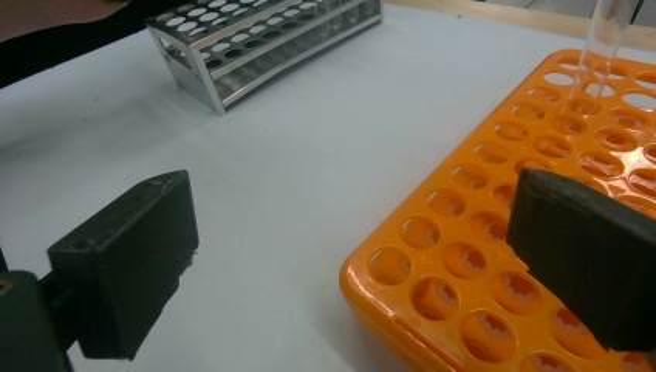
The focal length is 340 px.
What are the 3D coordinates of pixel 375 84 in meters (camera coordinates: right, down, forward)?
(0.047, -0.099, 0.331)

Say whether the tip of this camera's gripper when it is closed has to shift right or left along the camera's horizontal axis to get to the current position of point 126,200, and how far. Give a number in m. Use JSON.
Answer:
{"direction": "left", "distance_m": 0.053}

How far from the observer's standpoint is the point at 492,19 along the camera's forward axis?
1.433ft

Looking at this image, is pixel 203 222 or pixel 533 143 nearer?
pixel 533 143

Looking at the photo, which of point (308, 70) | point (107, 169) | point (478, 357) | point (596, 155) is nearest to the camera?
point (478, 357)

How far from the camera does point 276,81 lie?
35.9 cm

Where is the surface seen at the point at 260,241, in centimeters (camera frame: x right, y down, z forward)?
(-4.4, 3.7, 22.4)

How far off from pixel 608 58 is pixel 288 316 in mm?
219

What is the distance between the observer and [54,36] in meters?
0.496

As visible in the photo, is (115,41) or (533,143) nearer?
(533,143)

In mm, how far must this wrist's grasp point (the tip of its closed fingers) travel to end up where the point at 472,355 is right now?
68

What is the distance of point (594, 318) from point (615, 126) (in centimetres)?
16.6

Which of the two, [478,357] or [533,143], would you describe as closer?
[478,357]

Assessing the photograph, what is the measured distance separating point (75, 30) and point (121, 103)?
0.249m

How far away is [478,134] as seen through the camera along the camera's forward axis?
0.636ft

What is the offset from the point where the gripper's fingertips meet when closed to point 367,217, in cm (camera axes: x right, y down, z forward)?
(1.8, 1.5, 11.2)

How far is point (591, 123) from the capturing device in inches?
7.37

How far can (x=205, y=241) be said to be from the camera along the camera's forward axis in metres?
0.230

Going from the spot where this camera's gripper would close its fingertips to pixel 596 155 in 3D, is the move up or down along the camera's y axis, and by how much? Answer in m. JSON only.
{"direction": "up", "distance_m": 0.022}

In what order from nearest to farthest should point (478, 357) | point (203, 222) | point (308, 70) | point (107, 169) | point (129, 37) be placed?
point (478, 357) < point (203, 222) < point (107, 169) < point (308, 70) < point (129, 37)

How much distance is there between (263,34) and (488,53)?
8.99 inches

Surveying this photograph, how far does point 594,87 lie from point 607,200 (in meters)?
0.166

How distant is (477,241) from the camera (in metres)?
0.147

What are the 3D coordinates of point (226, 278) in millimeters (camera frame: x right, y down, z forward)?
(-62, 57, 208)

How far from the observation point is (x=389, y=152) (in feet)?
0.865

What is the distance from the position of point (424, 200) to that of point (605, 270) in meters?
0.104

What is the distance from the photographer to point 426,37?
380 mm
